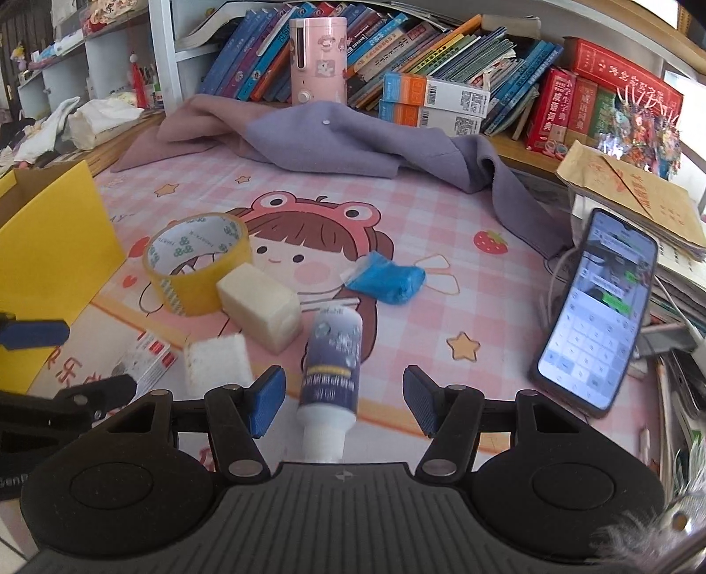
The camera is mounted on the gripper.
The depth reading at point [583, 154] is 10.9 in.
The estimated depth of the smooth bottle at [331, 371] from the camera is 7.0 in.
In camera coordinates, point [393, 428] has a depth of 7.3 in.
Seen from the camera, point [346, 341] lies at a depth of 7.6 in.
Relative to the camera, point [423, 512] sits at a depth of 1.8 in.
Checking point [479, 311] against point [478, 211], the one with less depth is point [479, 311].
